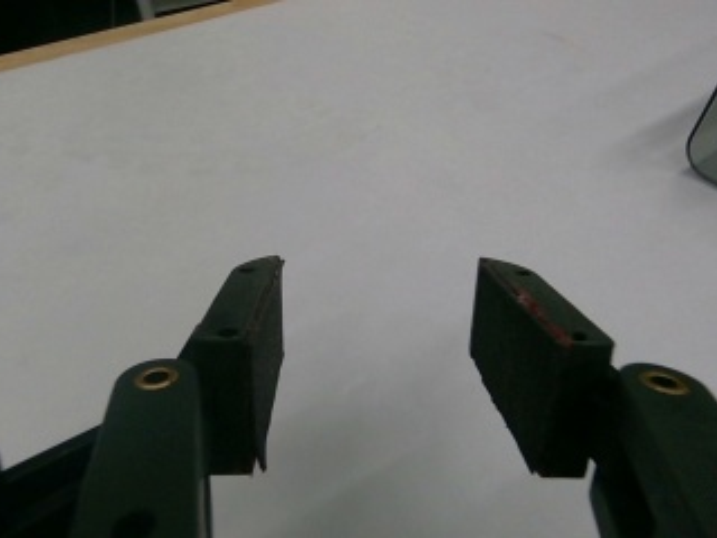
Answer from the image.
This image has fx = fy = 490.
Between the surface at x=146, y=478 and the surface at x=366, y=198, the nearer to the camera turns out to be the surface at x=146, y=478.
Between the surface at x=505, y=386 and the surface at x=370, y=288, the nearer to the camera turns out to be the surface at x=505, y=386.
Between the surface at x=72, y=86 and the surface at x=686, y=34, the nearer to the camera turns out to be the surface at x=72, y=86.
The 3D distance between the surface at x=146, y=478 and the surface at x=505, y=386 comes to 64 mm.
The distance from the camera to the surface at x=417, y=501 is 131 mm.
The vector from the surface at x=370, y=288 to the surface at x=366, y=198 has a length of 51 mm.
